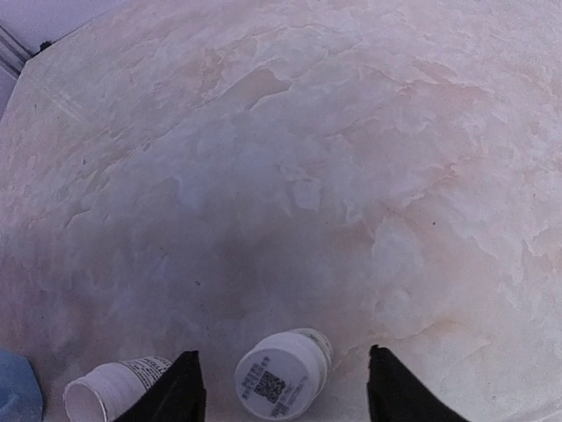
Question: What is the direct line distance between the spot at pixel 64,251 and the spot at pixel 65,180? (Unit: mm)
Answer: about 56 mm

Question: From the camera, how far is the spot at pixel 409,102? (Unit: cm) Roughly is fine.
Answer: about 16 cm

